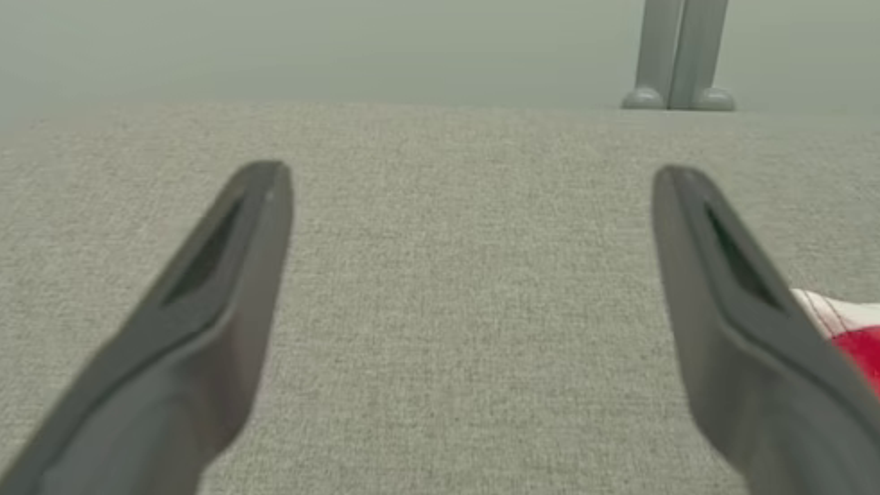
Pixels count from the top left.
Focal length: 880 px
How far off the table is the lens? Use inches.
roughly 8.4 in
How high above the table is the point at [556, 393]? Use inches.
roughly 0.0 in
